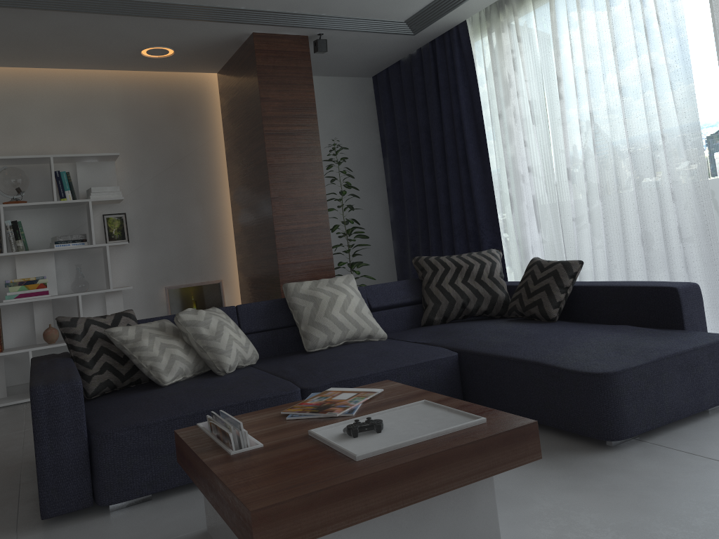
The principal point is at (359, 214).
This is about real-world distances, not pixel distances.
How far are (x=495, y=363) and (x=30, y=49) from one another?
394 cm

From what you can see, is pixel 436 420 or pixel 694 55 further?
pixel 694 55

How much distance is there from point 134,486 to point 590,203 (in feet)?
10.5

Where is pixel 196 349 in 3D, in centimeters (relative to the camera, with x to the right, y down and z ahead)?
(-79, 66, 300)

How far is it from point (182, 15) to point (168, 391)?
2.64 meters

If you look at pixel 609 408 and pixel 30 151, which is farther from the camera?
pixel 30 151

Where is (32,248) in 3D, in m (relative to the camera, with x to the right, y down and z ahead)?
(-2.58, 0.27, 4.89)

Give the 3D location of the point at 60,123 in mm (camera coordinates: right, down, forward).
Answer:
(-2450, -745, 5074)

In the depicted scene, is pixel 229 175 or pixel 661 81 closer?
pixel 661 81

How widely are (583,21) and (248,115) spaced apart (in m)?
2.55

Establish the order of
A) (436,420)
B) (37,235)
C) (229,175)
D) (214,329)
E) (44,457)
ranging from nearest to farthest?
(436,420) < (44,457) < (214,329) < (37,235) < (229,175)

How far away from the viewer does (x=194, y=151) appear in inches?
219

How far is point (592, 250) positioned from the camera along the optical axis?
4.13 meters

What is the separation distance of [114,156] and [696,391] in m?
4.32

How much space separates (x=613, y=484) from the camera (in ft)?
6.58

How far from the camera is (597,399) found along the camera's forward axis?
232 cm

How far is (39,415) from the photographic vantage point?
7.20 feet

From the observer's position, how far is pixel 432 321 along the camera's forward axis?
3823 millimetres

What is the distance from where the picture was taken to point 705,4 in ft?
11.3

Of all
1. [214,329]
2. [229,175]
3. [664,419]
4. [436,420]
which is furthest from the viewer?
[229,175]

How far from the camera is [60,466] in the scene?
221 centimetres

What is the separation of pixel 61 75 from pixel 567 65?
3979 mm

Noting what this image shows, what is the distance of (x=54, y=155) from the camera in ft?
15.6
